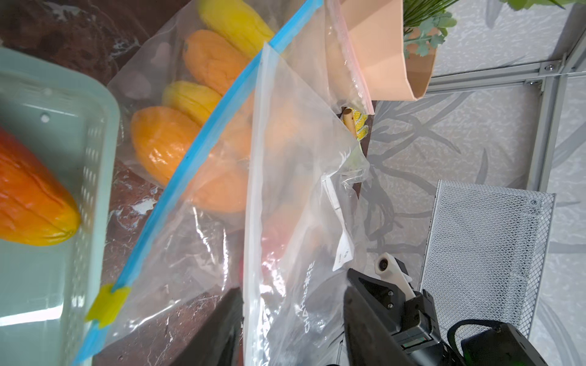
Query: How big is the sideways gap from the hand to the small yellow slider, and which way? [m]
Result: Left 0.076m.
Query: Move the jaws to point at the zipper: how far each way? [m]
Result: Left 0.050m, up 0.056m.
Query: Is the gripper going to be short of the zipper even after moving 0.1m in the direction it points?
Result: No.
